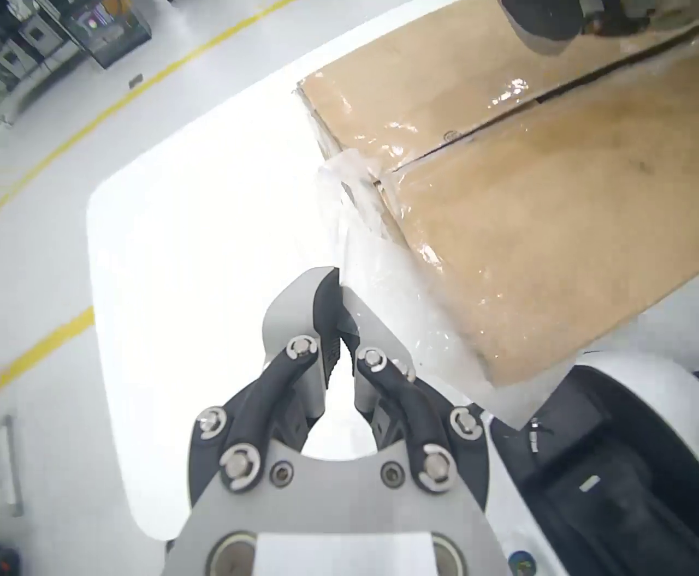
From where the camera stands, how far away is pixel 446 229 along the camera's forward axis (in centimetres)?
14.1

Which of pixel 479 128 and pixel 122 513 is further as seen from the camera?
pixel 122 513

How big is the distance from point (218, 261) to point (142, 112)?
1.974 m

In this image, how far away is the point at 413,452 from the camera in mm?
63

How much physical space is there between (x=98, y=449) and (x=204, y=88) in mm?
1957

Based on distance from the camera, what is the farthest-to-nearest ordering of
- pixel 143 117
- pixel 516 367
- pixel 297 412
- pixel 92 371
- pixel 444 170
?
pixel 143 117 → pixel 92 371 → pixel 444 170 → pixel 516 367 → pixel 297 412

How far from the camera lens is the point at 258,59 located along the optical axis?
1.484 meters

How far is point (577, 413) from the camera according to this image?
21.09 inches

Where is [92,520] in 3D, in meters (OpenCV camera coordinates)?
(-0.971, 0.894, 0.895)

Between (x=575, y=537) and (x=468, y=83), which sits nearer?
(x=468, y=83)

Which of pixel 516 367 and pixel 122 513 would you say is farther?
pixel 122 513

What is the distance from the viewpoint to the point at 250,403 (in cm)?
7.4

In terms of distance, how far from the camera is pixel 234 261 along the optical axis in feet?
1.191

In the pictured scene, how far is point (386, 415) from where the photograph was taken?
8.1 cm

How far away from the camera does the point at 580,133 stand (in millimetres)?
136

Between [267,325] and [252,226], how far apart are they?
0.309m

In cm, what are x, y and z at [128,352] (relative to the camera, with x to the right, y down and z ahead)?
(-30.0, 8.6, 35.7)

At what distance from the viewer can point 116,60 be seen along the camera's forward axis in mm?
1942

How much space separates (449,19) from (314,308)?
0.246m

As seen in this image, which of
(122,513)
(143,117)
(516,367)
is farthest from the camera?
(143,117)

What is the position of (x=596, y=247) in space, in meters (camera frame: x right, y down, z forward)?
(0.129, -0.023, 0.124)

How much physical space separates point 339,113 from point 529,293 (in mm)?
166

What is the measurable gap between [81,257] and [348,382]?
1790mm
